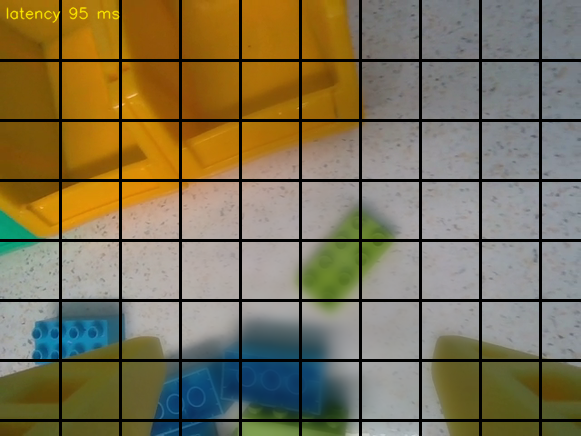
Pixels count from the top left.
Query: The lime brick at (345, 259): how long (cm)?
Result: 6.4cm
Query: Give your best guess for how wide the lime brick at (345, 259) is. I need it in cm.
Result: 3.2cm
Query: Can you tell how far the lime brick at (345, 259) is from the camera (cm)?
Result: 22.5cm
